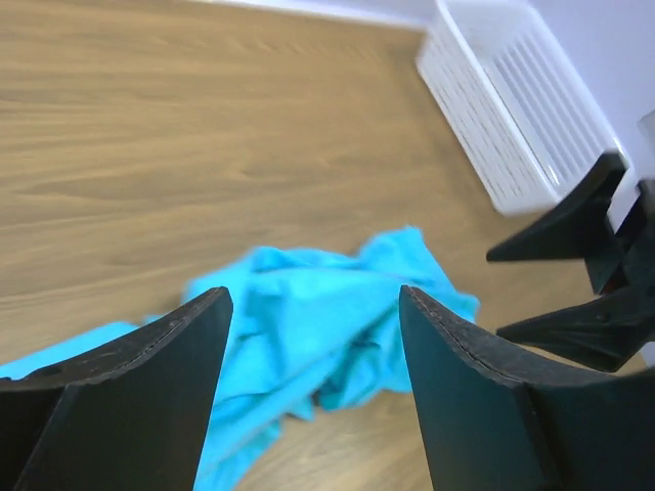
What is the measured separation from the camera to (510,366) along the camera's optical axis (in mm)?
76

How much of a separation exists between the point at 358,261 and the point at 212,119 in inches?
8.58

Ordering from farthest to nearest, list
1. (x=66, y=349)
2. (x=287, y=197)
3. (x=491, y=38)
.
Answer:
(x=491, y=38) > (x=287, y=197) > (x=66, y=349)

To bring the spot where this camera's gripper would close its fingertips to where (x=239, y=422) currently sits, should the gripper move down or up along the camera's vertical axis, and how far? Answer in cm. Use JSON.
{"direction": "down", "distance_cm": 10.6}

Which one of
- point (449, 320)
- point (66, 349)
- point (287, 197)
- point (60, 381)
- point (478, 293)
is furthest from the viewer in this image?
point (478, 293)

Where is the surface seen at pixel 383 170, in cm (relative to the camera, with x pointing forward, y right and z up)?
(51.3, 6.8, 10.4)

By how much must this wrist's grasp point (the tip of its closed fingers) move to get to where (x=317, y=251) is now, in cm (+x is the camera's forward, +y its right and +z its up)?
(26.7, -0.7, 1.6)

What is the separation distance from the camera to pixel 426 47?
0.61 metres

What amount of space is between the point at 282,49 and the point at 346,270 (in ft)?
1.07

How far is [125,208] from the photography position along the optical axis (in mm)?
351

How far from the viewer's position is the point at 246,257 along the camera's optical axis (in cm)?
37.6

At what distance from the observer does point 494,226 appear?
1.885 ft

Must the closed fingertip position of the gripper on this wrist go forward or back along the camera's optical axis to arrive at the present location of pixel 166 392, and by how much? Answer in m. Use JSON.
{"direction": "back", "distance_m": 0.057}

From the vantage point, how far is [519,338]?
0.30m

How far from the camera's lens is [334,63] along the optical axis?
1.793ft

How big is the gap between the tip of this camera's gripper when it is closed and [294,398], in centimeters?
20.1

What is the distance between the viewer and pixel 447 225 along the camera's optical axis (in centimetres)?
53.0

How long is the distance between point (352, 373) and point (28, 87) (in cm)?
38.5

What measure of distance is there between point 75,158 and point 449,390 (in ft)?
1.23

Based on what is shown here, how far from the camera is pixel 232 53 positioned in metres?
0.47

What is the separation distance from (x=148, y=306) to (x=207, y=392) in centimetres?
23.7

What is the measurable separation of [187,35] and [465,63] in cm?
37.2

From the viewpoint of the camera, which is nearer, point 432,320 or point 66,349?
point 432,320

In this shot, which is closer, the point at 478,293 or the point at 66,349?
the point at 66,349

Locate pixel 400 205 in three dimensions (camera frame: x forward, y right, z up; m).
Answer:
(0.504, 0.088, 0.058)

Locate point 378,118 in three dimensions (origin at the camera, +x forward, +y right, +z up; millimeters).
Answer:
(546, 65, 182)
